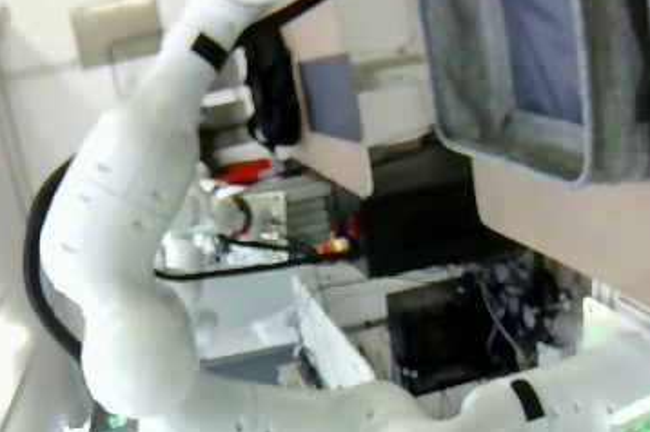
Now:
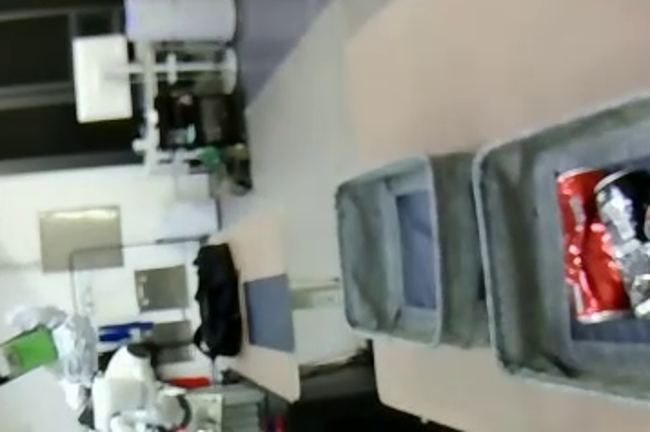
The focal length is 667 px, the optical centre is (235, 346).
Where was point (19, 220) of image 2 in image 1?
[50, 21]
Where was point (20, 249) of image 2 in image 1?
[56, 50]
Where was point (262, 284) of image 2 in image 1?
[319, 64]
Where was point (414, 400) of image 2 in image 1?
[528, 229]
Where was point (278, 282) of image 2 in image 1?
[338, 62]
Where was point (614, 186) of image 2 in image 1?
out of view
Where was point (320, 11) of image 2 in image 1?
out of view
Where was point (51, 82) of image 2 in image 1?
out of view
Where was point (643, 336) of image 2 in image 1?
out of view
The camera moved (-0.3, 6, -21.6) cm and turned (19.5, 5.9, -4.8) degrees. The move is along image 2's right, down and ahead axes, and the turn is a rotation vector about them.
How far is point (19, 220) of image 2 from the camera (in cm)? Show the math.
Match in image 1: (50, 21)
Lens distortion: too large to triangulate
Depth ≈ 600.7 cm
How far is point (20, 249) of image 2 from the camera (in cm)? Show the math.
Match in image 1: (56, 50)
Lens distortion: too large to triangulate
Depth ≈ 600.2 cm
